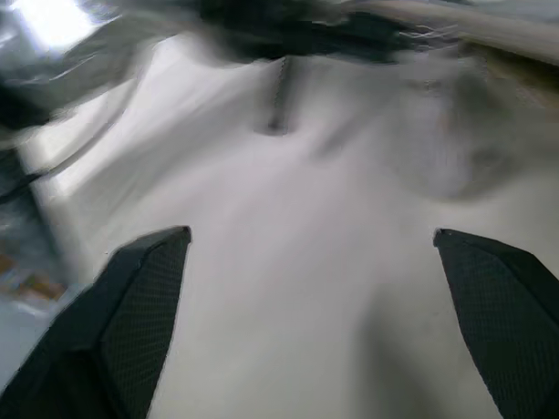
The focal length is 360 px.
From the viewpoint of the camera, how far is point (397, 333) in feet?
0.376

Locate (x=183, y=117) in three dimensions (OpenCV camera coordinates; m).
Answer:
(-0.073, -0.071, 0.276)

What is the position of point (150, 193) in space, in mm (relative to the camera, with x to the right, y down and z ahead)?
(-86, -11, 240)

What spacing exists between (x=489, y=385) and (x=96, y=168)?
0.296 meters

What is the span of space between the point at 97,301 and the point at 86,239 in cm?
20.7

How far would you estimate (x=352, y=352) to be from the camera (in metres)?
0.119

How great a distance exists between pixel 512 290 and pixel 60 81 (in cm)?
23.6

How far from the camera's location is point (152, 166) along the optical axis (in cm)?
25.8

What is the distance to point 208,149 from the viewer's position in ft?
0.770

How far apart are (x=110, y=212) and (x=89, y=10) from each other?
12.5cm

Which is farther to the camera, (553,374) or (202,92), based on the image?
(202,92)

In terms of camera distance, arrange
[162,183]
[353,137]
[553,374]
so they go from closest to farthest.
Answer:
1. [553,374]
2. [353,137]
3. [162,183]

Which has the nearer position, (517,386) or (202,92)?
(517,386)

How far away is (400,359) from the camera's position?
111 millimetres

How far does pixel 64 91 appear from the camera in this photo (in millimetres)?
212

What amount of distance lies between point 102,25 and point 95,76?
3.5 centimetres

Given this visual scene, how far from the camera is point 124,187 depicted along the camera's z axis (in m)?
0.259

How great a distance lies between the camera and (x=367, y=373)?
11.4 centimetres

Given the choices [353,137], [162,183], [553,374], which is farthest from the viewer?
[162,183]

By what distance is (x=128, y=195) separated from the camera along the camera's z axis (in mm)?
251

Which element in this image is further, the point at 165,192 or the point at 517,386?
the point at 165,192

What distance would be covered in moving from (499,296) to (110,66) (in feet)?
0.744

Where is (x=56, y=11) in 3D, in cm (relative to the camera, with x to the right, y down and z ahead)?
(-11.7, -10.4, 18.7)
